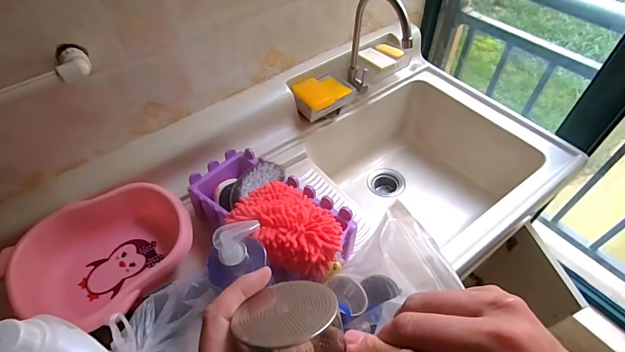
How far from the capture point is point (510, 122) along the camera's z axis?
896 millimetres

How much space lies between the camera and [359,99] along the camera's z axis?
0.96m

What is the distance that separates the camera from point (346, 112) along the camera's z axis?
943mm

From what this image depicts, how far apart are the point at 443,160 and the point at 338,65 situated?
1.426 feet

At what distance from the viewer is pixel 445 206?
100.2 cm

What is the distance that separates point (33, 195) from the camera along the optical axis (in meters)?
0.70

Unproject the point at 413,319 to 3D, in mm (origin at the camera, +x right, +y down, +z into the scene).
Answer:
(56, 79, 194)

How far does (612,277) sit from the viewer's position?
1147 mm

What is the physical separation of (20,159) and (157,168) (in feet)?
0.79

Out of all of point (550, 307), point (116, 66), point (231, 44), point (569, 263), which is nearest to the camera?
point (116, 66)

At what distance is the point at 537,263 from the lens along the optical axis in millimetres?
993

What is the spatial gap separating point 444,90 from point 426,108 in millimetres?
79

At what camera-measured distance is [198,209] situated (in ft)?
2.27

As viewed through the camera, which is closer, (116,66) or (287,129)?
(116,66)

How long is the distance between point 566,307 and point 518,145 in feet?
1.46

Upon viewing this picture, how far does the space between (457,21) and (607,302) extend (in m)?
1.00

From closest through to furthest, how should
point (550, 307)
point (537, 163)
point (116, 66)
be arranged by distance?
point (116, 66)
point (537, 163)
point (550, 307)

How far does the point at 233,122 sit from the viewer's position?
32.49 inches

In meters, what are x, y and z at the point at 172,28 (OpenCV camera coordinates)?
(-0.269, -0.284, 0.661)

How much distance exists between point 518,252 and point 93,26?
120.7cm

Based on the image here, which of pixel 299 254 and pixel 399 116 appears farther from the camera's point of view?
pixel 399 116

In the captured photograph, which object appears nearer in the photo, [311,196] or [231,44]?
[311,196]

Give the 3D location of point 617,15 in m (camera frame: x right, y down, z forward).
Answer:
(0.678, -0.357, 0.790)
